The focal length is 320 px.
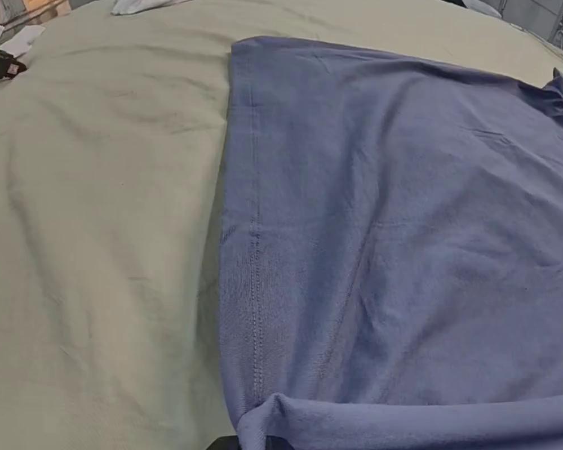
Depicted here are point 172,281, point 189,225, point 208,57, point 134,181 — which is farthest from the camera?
point 208,57

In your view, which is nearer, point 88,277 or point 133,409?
point 133,409

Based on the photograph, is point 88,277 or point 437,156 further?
point 437,156

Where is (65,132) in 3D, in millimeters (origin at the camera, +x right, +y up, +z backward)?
(-208, 106, -267)

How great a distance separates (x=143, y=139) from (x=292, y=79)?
0.509 feet

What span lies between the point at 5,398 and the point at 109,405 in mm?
76

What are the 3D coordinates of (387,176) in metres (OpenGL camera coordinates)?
(0.075, 0.038, -0.224)

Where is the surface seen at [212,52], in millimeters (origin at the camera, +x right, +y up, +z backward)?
(-76, 212, -351)

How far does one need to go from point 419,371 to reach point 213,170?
0.181 meters

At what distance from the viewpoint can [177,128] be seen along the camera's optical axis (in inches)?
10.00

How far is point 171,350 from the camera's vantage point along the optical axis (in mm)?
145

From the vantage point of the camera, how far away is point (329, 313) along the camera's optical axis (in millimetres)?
157

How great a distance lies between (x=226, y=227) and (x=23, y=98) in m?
0.417

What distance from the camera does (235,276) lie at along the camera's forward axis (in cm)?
16.9

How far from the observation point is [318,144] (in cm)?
24.0

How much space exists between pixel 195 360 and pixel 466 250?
178mm

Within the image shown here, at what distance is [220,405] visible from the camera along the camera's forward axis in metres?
0.129

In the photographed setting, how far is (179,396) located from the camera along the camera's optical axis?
5.14 inches

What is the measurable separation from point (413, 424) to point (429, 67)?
1.263ft

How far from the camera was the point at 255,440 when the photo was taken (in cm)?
9.3

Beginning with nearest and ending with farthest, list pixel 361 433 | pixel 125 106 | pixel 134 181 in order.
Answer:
1. pixel 361 433
2. pixel 134 181
3. pixel 125 106

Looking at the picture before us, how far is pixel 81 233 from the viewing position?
7.41 inches

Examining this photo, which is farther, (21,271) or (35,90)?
(35,90)
